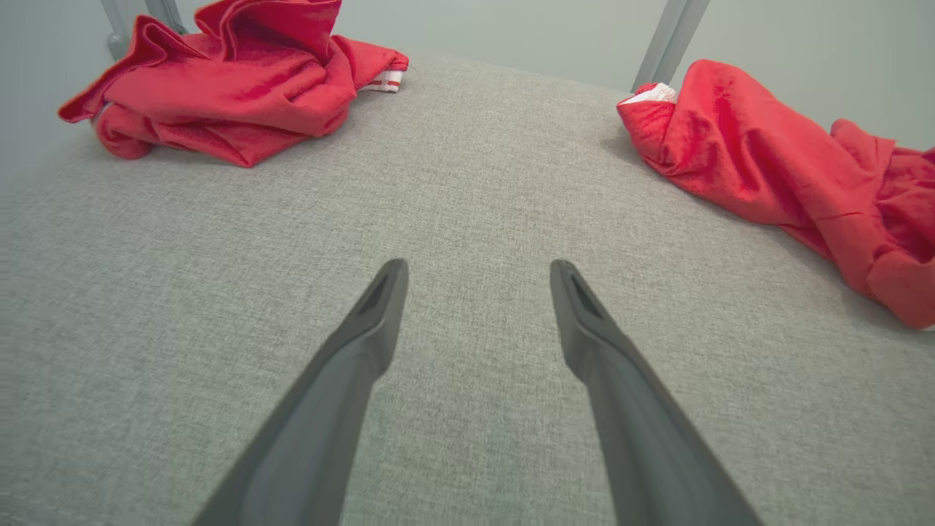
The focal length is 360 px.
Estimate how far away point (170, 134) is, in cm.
18.6
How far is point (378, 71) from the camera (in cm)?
26.5
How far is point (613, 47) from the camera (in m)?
0.61
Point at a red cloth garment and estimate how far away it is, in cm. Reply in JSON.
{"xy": [242, 88], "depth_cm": 19.0}
